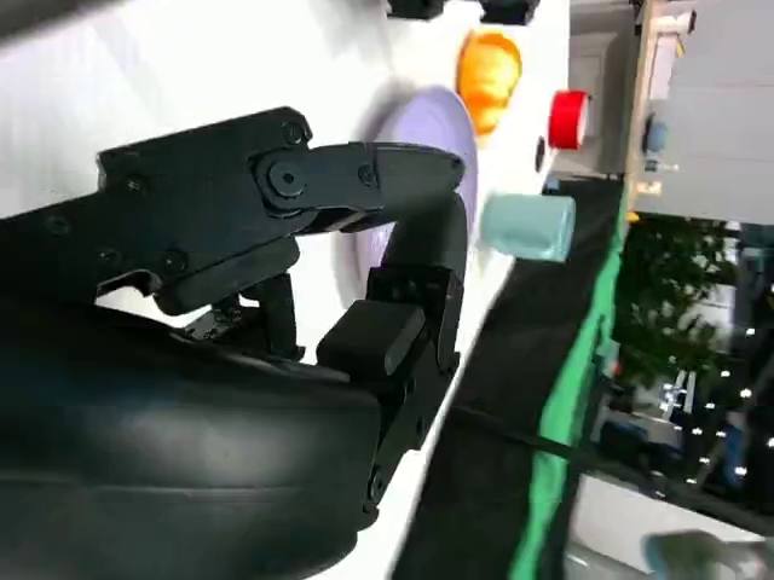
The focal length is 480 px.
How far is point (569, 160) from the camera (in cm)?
232.8
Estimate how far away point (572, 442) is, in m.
1.105
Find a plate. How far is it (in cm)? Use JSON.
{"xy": [433, 117], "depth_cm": 38.5}
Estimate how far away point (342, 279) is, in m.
0.338
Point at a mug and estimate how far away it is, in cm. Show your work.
Pixel: (526, 226)
Edge pixels: (524, 258), (530, 195)
Span in the image = √((530 − 524)² + (258 − 195)²) = 63 px
Real span ≈ 7.6 cm
Distance from the camera = focal length × real span / span in the image = 480 × 7.6 / 63 = 57.9 cm
